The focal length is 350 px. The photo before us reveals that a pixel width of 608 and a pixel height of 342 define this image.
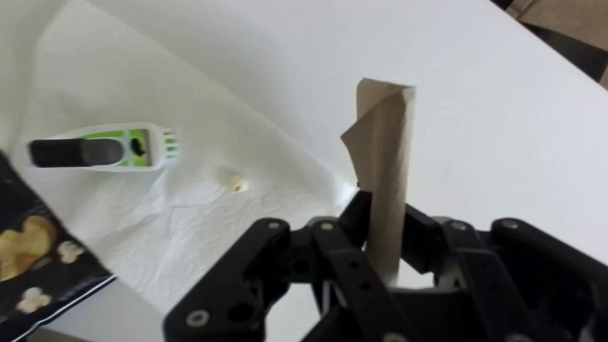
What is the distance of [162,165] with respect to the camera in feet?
0.921

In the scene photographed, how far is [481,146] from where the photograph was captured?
246 mm

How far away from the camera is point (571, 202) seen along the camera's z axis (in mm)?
237

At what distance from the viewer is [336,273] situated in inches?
3.72

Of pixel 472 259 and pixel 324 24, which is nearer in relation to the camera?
pixel 472 259

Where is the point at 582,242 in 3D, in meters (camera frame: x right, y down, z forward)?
(0.189, 0.048, 0.238)

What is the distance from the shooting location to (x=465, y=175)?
9.87 inches

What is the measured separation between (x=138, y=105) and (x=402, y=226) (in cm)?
25.8

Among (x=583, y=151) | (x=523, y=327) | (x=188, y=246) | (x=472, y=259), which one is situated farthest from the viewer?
(x=188, y=246)

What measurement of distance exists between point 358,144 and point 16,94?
1.148 ft

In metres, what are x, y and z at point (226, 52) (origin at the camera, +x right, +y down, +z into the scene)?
(-0.064, -0.097, 0.282)

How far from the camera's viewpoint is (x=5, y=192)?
31.7 centimetres

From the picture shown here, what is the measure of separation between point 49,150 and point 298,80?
0.185 m

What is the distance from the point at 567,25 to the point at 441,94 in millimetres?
828

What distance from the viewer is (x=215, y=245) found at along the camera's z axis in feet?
0.952

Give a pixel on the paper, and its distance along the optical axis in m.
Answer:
[392,137], 0.121 m

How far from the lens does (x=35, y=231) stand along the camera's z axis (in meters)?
0.310

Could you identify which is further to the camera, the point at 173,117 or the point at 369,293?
the point at 173,117
